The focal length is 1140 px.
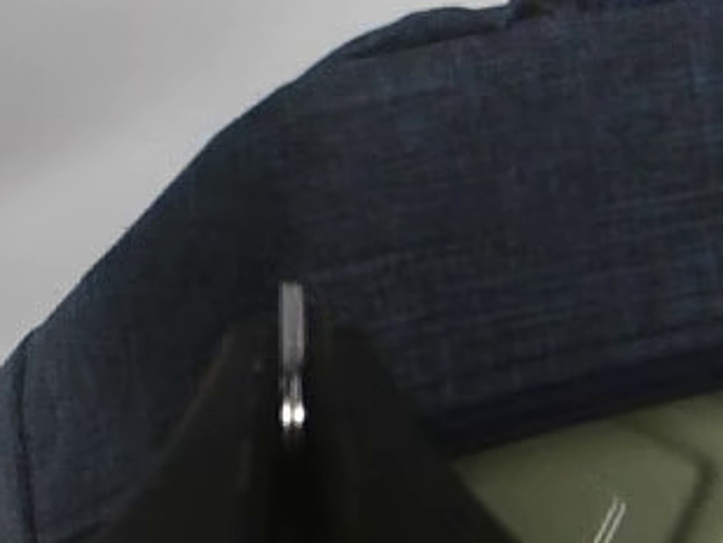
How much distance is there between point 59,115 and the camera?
0.351 m

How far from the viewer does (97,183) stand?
1.127 feet

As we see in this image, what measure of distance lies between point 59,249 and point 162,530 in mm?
257

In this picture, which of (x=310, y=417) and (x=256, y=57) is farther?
(x=256, y=57)

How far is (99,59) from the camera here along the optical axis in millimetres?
368

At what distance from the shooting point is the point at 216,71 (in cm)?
38.3

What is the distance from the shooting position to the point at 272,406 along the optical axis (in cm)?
10.2

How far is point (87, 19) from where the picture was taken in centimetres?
37.5

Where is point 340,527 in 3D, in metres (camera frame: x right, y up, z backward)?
(-0.002, -0.018, -0.084)

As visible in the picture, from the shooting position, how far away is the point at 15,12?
366 millimetres

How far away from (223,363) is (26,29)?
0.287 m

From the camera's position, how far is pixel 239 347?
0.112 meters

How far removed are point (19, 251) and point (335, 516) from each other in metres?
0.256

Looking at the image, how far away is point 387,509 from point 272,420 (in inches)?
0.69

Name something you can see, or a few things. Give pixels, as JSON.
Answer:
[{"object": "lunch bag", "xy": [651, 195]}]

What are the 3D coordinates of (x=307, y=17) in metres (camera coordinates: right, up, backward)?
(-0.019, 0.092, -0.411)
